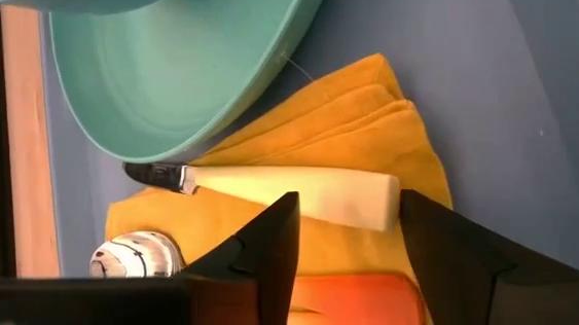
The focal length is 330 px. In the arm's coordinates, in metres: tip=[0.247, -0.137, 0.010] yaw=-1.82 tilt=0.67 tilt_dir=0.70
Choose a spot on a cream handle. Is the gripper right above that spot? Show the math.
Cream handle: at (328, 192)
Going straight down, the gripper lands at: (346, 201)
Gap right in the image ≈ -0.007 m
Gap up in the image ≈ 0.001 m
Image right, in the arm's axes = (cos(yaw), sin(yaw)) = (cos(-1.82), sin(-1.82)) = (-0.247, -0.969)
Image up, in the arm's axes = (-sin(yaw), cos(yaw)) = (0.969, -0.247)
Move = gap right × image right + gap up × image up = -0.007 × (-0.247, -0.969) + 0.001 × (0.969, -0.247) = (0.003, 0.007) m
Target = tip + move = (0.247, -0.137) + (0.003, 0.007) = (0.250, -0.130) m
Length of the move = √(0.003² + 0.007²) = 0.008 m
Lined up (within 0.02 m)? 0.008 < 0.02, so yes
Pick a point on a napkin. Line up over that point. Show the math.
Napkin: at (333, 155)
Going straight down, the gripper lands at: (346, 201)
Gap right in the image ≈ -0.010 m
Gap up in the image ≈ 0.014 m
Image right, in the arm's axes = (cos(yaw), sin(yaw)) = (cos(-1.82), sin(-1.82)) = (-0.247, -0.969)
Image up, in the arm's axes = (-sin(yaw), cos(yaw)) = (0.969, -0.247)
Move = gap right × image right + gap up × image up = -0.010 × (-0.247, -0.969) + 0.014 × (0.969, -0.247) = (0.016, 0.006) m
Target = tip + move = (0.247, -0.137) + (0.016, 0.006) = (0.263, -0.131) m
Length of the move = √(0.016² + 0.006²) = 0.017 m
Lined up before the move (within 0.02 m)? 0.017 < 0.02, so yes
